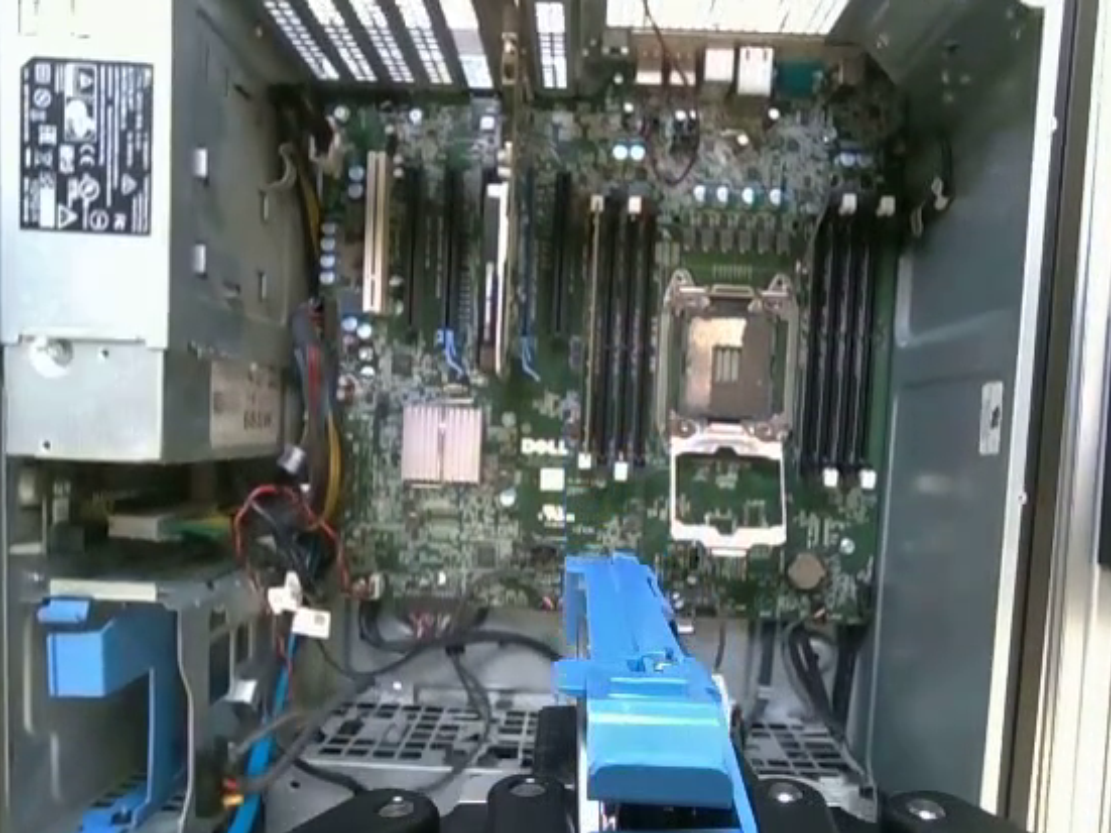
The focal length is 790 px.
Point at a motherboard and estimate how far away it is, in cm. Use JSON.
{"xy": [613, 301], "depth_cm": 43.9}
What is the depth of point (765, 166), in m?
0.434
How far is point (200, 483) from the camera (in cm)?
43.4
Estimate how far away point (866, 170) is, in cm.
43.2
